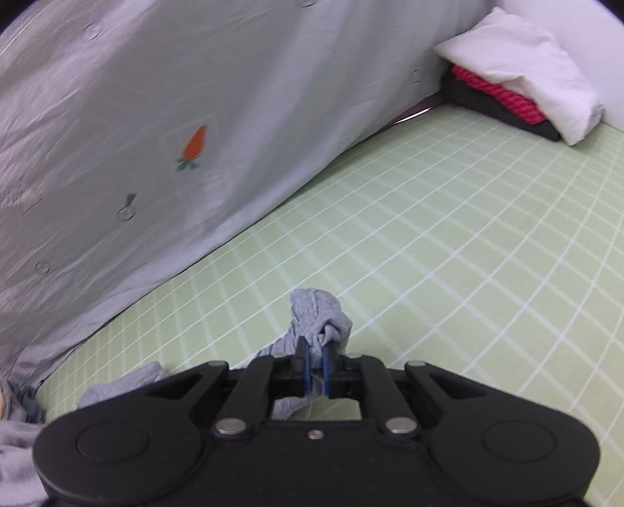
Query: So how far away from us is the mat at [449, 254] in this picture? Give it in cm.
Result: 27.6 centimeters
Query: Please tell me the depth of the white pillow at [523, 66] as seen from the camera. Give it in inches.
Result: 13.1 inches
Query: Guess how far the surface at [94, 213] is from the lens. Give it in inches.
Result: 12.8 inches
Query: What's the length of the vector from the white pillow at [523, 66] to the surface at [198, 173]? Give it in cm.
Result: 60.0 centimeters
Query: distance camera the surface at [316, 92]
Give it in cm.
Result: 36.1 centimeters
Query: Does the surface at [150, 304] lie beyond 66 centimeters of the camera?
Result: No
